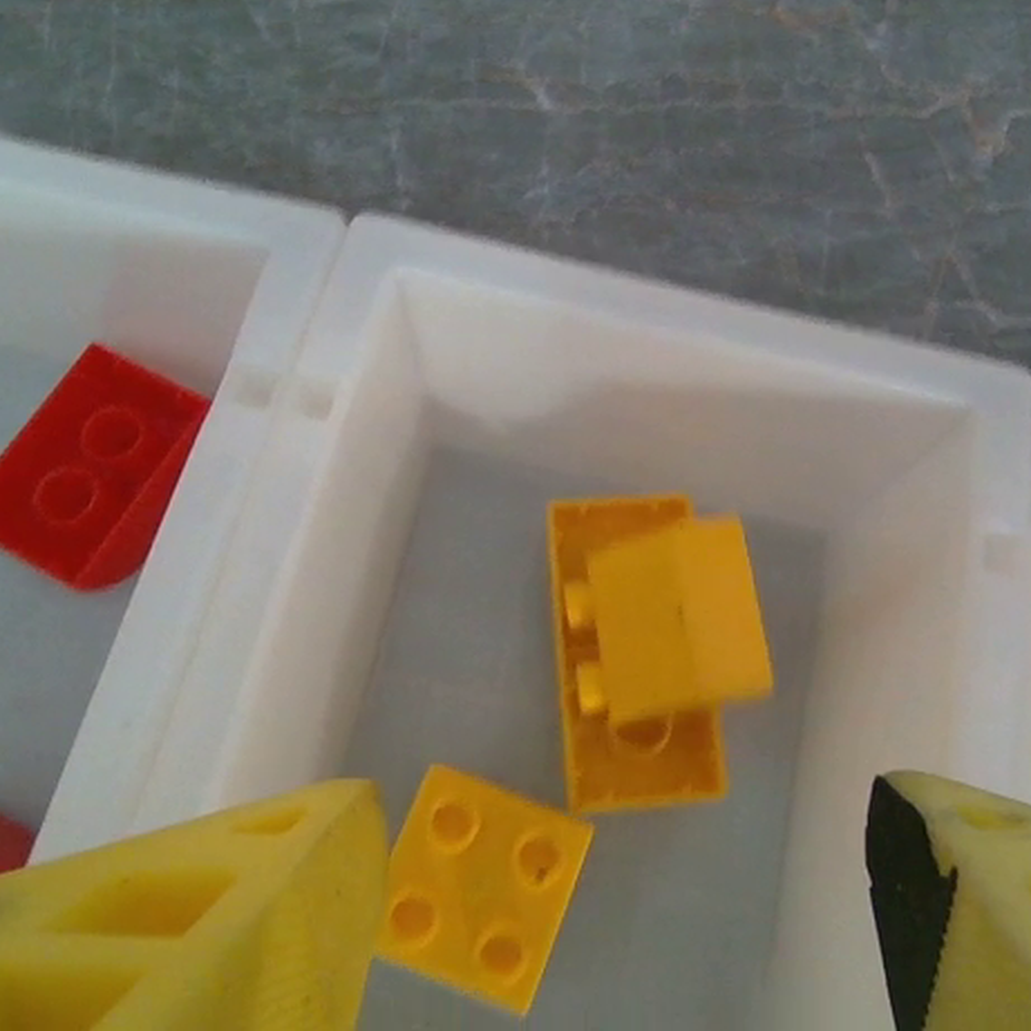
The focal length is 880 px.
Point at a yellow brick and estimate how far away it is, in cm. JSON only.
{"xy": [486, 864], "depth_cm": 15.1}
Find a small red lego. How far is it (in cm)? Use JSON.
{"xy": [72, 499], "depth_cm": 18.4}
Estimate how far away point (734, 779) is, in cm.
19.8
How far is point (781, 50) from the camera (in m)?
0.27
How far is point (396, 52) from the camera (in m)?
0.26
